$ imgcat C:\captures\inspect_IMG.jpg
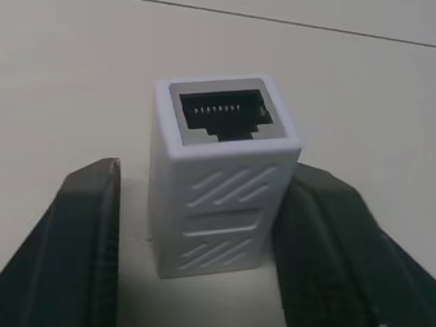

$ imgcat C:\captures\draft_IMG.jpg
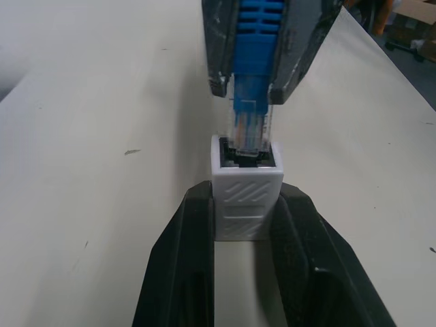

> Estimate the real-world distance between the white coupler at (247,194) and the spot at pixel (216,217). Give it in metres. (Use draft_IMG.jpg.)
0.014 metres.
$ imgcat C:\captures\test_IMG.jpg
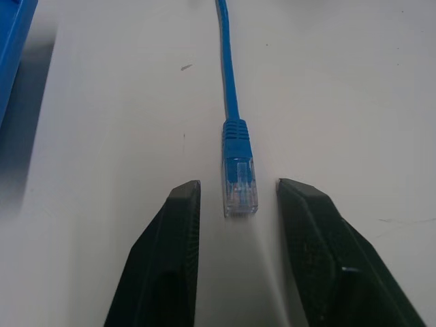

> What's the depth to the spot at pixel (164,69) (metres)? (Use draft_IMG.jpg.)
0.182 metres.
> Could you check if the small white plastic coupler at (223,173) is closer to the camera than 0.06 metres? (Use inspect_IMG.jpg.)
Nope.
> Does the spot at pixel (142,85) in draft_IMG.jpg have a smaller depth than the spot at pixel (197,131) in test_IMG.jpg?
Nope.
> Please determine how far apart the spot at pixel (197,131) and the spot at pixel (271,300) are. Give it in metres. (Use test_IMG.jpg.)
0.071 metres.
